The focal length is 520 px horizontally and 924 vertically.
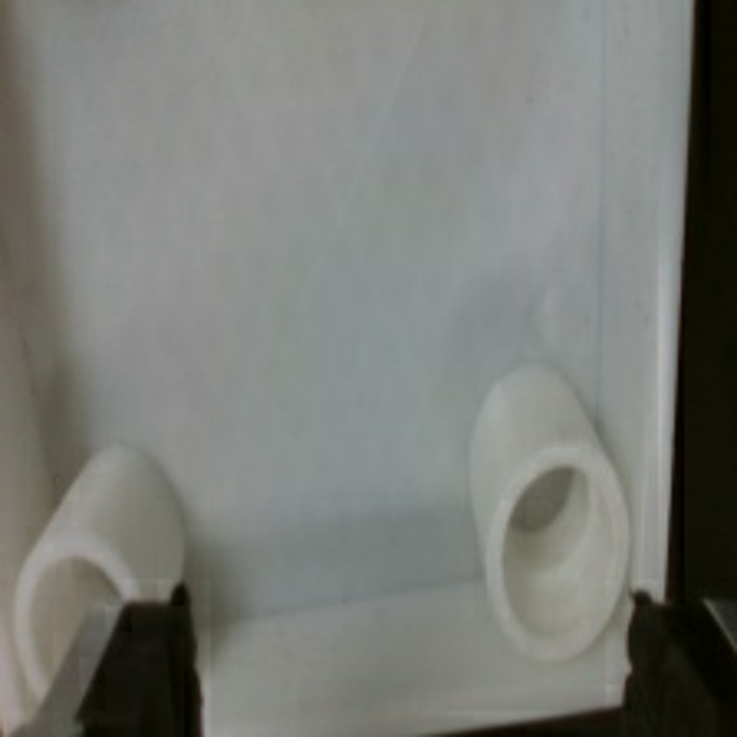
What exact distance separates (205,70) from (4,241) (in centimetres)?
5.8

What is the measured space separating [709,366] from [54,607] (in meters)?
0.176

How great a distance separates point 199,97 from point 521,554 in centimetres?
10.5

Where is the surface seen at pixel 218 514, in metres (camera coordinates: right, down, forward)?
(-0.044, 0.024, 0.147)

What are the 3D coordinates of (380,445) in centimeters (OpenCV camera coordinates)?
(0.2, 1.3, 14.3)

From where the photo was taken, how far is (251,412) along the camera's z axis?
141 millimetres

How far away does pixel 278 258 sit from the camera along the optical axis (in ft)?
0.438

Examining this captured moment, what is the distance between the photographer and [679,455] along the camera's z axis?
0.481 feet

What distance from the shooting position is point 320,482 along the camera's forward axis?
14.5cm

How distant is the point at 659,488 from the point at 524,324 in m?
0.038

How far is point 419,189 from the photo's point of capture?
13.0 centimetres

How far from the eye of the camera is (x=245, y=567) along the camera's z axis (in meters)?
0.150

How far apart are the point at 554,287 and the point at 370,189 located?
50 mm

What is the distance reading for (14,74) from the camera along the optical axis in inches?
4.93

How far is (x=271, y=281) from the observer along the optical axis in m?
0.135

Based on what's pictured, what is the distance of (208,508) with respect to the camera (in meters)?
0.147

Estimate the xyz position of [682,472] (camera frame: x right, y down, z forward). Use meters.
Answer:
(0.088, 0.017, 0.148)

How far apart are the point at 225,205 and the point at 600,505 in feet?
0.328
